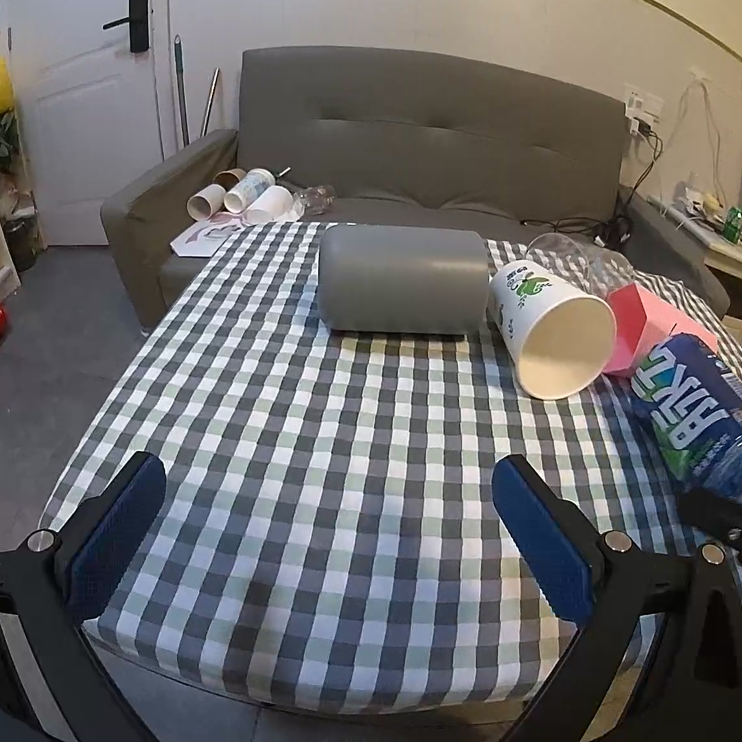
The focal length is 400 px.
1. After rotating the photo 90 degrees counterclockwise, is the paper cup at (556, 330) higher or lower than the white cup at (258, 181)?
higher
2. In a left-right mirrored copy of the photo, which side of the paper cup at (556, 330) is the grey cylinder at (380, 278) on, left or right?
right
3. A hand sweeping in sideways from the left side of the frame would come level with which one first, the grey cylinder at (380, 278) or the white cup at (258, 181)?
the white cup
